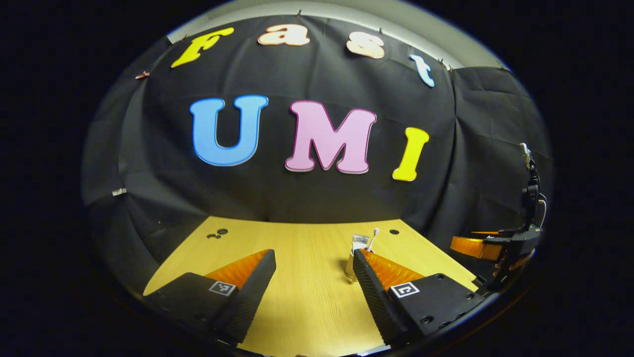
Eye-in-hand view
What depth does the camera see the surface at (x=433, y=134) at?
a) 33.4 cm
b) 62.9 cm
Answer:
b
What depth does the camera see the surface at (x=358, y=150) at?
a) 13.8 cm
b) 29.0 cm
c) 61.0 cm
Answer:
c
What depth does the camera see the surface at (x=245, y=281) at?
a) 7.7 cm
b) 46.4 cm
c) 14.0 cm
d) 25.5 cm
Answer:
a
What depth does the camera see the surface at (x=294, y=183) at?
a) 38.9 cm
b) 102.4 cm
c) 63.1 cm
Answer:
c
